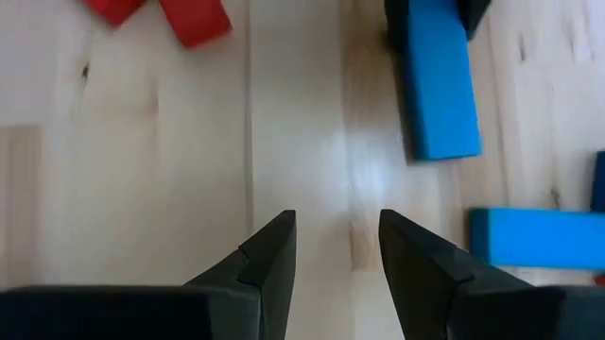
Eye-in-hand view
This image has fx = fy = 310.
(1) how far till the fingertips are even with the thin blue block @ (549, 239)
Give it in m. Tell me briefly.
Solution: Something like 0.014 m.
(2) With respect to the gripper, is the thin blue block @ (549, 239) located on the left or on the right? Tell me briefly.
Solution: My answer: right.
